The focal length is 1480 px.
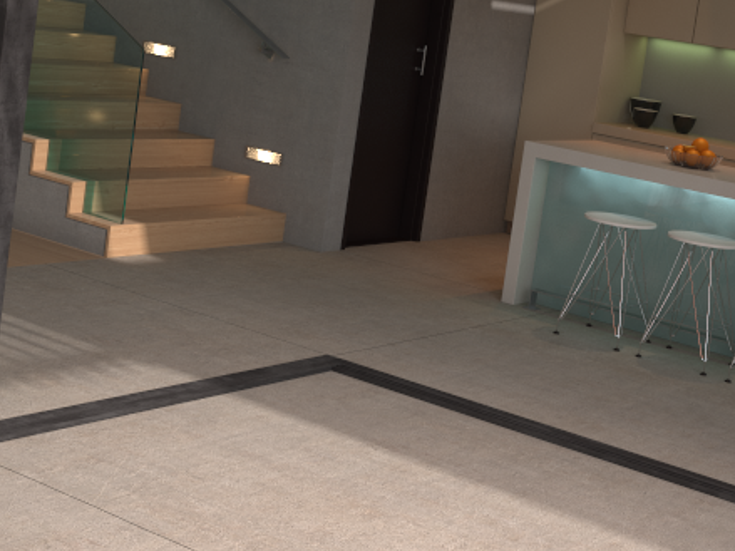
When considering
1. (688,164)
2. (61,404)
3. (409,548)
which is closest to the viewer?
(409,548)

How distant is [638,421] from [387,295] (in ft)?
6.93

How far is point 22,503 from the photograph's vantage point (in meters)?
4.52

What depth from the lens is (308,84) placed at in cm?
886

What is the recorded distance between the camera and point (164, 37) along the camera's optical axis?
9540 millimetres

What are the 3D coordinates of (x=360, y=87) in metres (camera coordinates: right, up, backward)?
(-0.04, 1.12, -8.83)

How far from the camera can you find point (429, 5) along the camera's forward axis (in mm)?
9435

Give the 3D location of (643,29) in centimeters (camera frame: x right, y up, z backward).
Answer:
(190, 169, -996)

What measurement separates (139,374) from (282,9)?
3652mm

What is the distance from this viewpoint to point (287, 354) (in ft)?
21.3

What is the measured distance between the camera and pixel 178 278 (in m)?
7.67

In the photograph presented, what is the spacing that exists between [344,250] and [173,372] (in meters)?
3.17

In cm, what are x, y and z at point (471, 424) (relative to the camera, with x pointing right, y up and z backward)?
(41, -58, -587)

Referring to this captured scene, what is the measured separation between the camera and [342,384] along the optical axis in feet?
20.3

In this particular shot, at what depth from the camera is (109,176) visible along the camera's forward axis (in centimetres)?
802

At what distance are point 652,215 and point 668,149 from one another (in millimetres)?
359

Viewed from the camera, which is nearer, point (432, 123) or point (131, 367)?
point (131, 367)

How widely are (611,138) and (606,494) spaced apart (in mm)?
5055

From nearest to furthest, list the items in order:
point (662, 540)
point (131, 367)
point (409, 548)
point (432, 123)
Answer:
point (409, 548) → point (662, 540) → point (131, 367) → point (432, 123)

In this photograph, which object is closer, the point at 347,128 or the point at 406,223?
the point at 347,128

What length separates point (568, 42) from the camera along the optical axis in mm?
10068

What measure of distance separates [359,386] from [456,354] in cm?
80

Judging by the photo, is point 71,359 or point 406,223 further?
point 406,223
